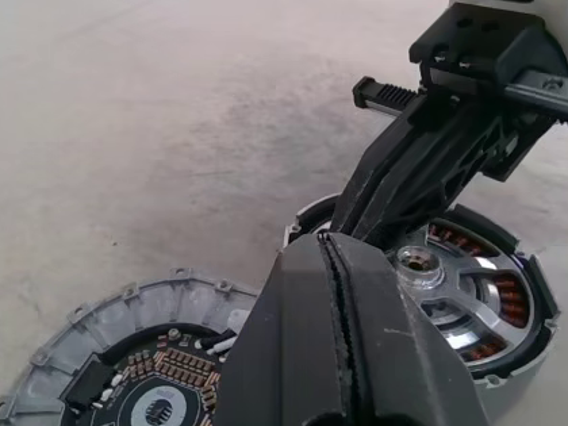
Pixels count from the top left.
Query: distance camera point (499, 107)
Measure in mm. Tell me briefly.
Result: Point (499, 107) lies at roughly 172 mm from the camera.
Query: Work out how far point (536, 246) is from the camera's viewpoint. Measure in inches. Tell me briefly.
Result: The depth of point (536, 246) is 9.8 in.
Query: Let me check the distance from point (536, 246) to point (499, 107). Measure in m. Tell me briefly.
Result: The real-world distance between point (536, 246) and point (499, 107) is approximately 0.104 m.
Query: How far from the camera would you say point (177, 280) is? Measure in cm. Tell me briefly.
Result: From the lens, point (177, 280) is about 18.8 cm away.
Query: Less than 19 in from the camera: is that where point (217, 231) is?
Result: Yes.
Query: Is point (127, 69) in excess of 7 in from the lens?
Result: Yes.
